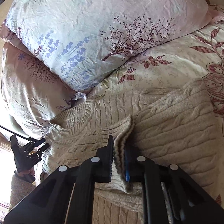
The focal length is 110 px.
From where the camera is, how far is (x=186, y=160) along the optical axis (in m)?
0.06

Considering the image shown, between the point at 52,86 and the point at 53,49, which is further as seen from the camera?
the point at 52,86

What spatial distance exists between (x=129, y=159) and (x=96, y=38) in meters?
0.16

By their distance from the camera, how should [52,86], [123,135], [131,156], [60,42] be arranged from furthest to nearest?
[52,86] → [60,42] → [123,135] → [131,156]

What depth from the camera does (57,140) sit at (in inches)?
11.92

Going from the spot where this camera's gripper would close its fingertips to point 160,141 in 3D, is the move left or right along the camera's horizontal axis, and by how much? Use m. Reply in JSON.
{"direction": "right", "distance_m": 0.036}

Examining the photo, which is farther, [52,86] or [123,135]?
[52,86]

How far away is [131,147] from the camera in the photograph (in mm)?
93

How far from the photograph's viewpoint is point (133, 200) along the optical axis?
3.19 inches

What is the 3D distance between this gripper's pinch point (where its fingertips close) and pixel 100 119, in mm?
68

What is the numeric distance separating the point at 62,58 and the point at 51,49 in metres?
0.03

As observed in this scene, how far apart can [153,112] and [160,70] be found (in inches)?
3.00

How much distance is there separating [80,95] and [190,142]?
254 mm

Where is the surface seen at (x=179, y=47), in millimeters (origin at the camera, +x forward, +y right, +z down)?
(121, 106, -104)

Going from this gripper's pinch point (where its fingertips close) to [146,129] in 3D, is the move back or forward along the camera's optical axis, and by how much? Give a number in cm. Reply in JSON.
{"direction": "back", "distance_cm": 2.6}

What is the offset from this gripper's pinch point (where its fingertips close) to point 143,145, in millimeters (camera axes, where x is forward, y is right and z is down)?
(-29, 23, -2)

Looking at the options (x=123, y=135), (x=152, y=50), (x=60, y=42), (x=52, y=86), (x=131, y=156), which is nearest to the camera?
(x=131, y=156)

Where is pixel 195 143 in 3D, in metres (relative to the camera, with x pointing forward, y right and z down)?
(0.062, 0.065, 0.025)

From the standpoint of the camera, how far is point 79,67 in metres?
0.19

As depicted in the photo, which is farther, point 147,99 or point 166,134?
point 147,99

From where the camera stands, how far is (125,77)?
0.608 ft

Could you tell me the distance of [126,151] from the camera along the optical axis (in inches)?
3.40

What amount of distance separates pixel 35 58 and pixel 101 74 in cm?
21.1

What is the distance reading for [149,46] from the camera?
6.10 inches

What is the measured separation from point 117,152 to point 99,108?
4.52 inches

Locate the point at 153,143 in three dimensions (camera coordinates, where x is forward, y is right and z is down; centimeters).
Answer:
(9.2, 3.9, 3.0)

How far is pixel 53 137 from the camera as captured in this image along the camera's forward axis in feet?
1.11
